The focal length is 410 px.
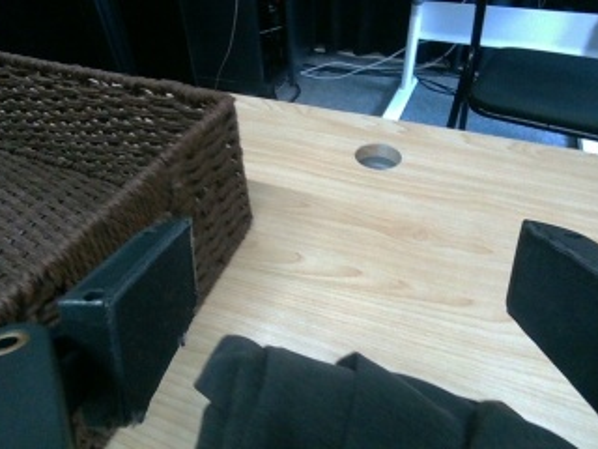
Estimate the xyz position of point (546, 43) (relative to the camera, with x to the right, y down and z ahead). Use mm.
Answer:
(960, -699, 1532)

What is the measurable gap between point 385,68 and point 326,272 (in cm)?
194.1

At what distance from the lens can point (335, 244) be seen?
1.121ft

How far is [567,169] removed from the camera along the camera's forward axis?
0.406 metres

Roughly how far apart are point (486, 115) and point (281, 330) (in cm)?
82.8

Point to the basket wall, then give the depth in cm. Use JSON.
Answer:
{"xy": [206, 169], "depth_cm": 26.9}

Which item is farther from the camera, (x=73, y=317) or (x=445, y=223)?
(x=445, y=223)

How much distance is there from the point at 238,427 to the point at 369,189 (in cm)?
26.8

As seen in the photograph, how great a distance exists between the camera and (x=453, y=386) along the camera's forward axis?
0.818 feet

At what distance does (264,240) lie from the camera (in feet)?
1.144

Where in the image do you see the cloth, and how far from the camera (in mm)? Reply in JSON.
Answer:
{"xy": [337, 401], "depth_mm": 195}

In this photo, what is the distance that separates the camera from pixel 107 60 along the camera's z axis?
1.499 meters

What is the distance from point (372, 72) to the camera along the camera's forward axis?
6.725 feet

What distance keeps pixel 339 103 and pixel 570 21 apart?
0.921 meters

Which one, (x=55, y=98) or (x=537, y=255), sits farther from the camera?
(x=55, y=98)

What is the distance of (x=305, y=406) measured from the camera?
186 mm

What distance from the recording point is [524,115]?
0.857 meters

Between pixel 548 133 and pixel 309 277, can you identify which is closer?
pixel 309 277

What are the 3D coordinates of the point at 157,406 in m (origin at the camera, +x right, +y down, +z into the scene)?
(-0.085, 0.111, 0.248)
